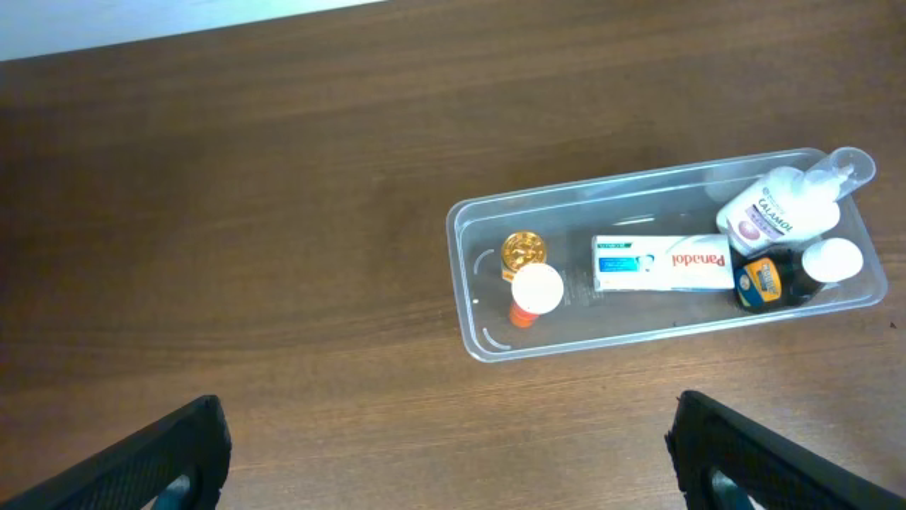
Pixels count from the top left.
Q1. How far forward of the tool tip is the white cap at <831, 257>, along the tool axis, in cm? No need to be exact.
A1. Roughly 23 cm ahead of the tips.

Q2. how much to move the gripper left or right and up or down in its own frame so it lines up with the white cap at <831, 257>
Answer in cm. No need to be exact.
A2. Go 28 cm right and 8 cm down.

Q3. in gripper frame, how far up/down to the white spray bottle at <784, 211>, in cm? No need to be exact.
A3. Go 6 cm down.

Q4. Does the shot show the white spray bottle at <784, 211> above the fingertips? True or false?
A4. True.

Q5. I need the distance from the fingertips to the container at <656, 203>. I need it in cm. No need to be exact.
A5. That's about 40 cm.

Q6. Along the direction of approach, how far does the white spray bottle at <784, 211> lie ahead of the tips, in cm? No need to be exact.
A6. About 28 cm along the axis.

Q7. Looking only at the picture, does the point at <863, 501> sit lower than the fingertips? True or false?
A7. True.

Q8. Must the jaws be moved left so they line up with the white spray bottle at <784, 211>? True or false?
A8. False

